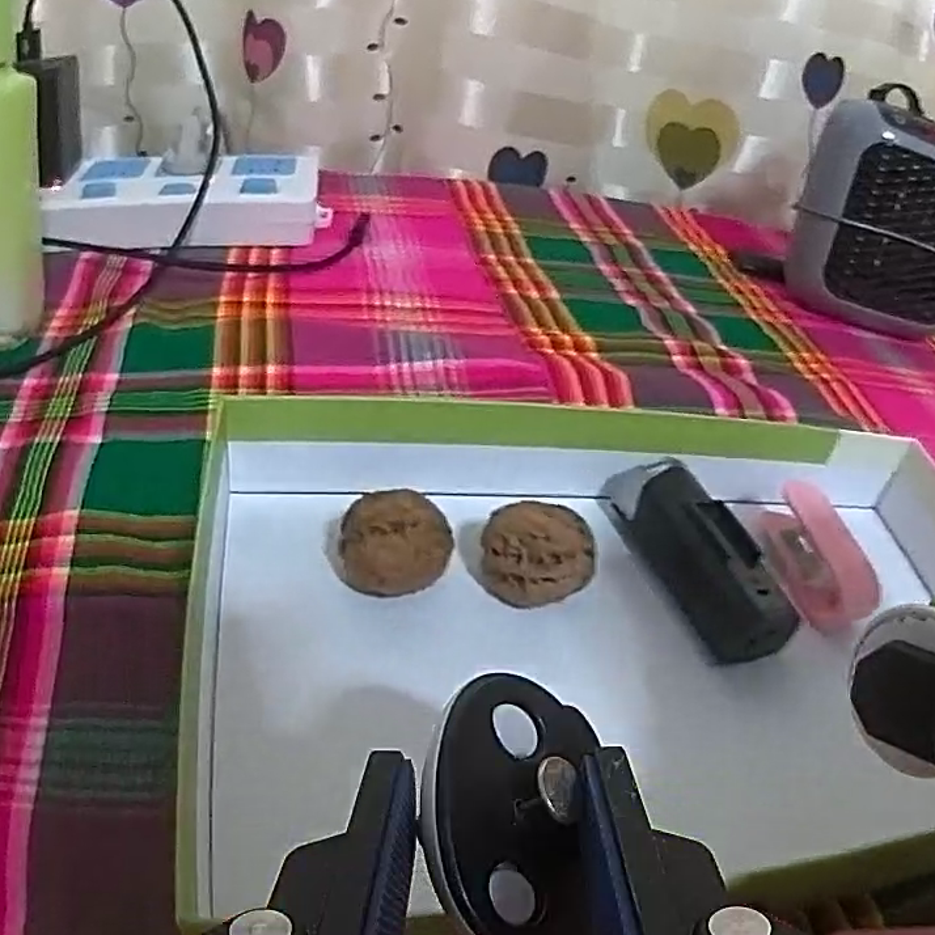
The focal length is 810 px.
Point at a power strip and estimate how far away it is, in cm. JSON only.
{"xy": [265, 204], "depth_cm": 34.7}
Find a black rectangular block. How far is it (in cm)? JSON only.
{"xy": [702, 576], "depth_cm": 21.9}
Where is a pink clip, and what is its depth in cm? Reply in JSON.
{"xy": [830, 559], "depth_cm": 22.8}
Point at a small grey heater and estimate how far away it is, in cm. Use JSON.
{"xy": [889, 223], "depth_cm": 37.6}
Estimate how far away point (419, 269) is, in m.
0.367
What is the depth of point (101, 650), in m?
0.187
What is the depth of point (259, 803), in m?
0.167
